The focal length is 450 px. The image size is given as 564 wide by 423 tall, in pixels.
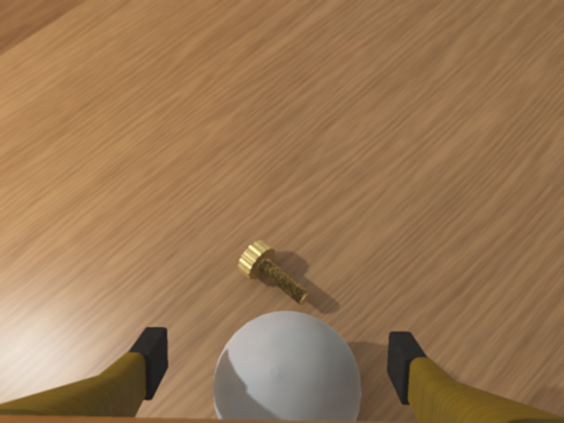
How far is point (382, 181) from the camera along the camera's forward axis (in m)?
0.248

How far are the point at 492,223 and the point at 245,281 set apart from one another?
0.127 metres

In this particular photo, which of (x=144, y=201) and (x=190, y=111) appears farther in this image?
(x=190, y=111)

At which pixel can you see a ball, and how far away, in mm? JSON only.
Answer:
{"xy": [287, 372], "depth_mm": 151}

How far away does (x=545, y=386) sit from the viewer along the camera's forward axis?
7.36 inches

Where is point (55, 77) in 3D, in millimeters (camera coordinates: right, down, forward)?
(-167, -99, 335)

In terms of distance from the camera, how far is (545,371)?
0.190 metres

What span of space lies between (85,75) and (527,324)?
321mm

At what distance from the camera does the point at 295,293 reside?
0.211 meters

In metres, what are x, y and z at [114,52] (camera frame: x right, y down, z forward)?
(-0.125, -0.119, 0.339)

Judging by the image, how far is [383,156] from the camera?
0.837 ft

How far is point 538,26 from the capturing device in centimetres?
28.5

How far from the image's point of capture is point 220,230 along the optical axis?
24.8 centimetres

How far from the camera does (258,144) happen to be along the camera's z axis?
0.274 m

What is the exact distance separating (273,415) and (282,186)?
135 millimetres

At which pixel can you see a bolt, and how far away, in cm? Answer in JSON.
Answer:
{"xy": [263, 264], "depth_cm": 22.0}

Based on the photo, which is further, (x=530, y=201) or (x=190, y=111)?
(x=190, y=111)

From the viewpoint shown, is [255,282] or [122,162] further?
[122,162]

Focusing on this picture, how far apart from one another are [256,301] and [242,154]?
92 mm
